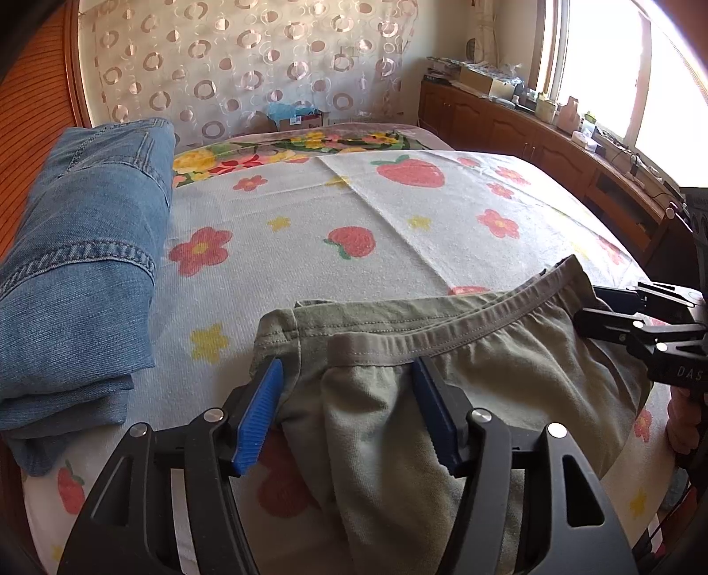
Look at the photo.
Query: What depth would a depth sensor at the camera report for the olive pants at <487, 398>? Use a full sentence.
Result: The distance between the lens and the olive pants at <487, 398> is 11.4 cm.
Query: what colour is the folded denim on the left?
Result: faded blue
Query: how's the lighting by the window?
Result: it's very bright there, with the window glass blown out to white.
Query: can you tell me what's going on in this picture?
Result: black grippers are reaching in around an olive green garment on a table with a strawberry and flower print cloth, with folded denim off to the left and a wooden cabinet by a window behind.
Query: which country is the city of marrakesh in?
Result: morocco
